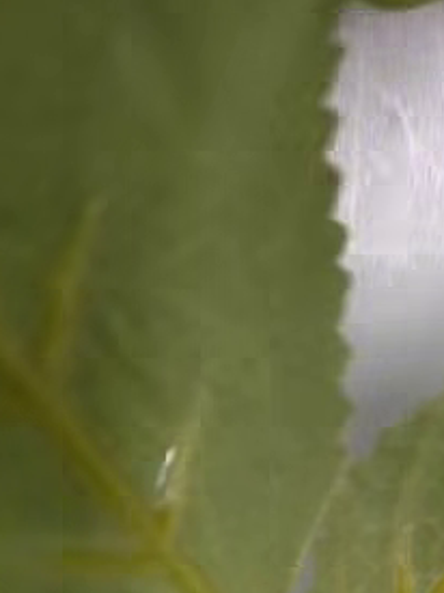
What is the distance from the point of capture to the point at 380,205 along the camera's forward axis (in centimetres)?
8.5

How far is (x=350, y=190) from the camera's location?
0.085 metres

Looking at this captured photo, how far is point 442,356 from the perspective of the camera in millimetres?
86

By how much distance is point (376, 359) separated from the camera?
0.281 feet

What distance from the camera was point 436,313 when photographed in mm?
86

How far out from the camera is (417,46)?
0.084 m
